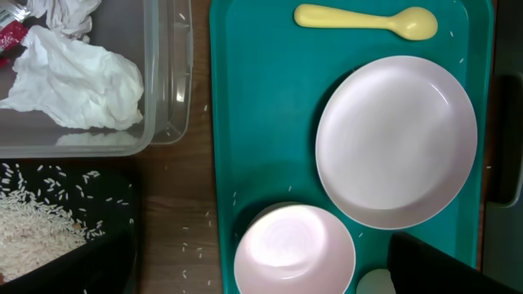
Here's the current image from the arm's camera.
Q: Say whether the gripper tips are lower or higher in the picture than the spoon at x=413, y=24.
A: Lower
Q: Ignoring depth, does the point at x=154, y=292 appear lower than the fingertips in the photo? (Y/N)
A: Y
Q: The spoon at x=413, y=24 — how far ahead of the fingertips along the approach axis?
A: Approx. 23.6 centimeters
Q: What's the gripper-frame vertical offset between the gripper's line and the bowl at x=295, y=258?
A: Down by 17.2 centimeters
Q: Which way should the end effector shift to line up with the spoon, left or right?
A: Right
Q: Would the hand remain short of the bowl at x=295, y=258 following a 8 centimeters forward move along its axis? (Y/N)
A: Y
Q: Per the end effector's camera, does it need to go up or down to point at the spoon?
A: Up
